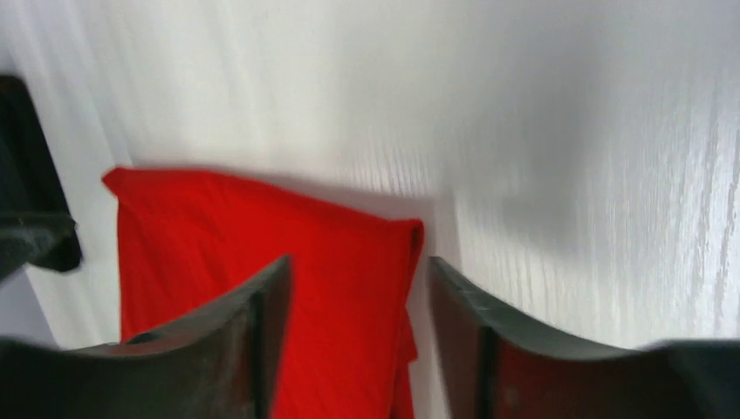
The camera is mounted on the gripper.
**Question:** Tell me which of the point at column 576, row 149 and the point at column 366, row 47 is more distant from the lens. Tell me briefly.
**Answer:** Probably the point at column 366, row 47.

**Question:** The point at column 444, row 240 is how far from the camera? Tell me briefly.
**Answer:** Around 18.1 centimeters.

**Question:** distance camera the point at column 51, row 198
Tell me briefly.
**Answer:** Estimated at 42.7 centimeters.

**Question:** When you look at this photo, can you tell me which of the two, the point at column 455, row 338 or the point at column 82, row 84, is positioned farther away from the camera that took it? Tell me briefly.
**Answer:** The point at column 82, row 84, I'd say.

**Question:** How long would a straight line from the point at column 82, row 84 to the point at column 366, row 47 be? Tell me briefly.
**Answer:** Estimated: 30.3 centimeters.

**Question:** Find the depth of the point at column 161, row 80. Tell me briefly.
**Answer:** 26.6 centimeters, roughly.

